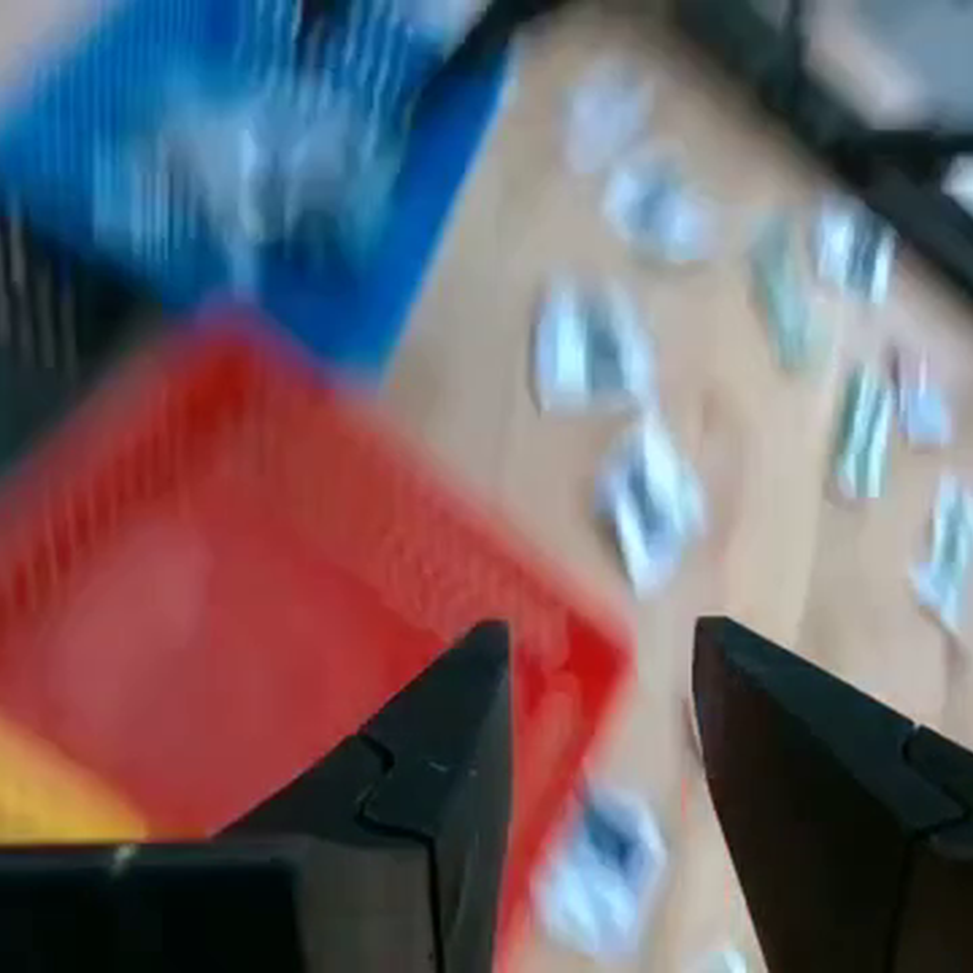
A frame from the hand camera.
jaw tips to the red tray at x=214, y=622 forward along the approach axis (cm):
13
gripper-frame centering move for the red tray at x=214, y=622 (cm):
left by 10; down by 7
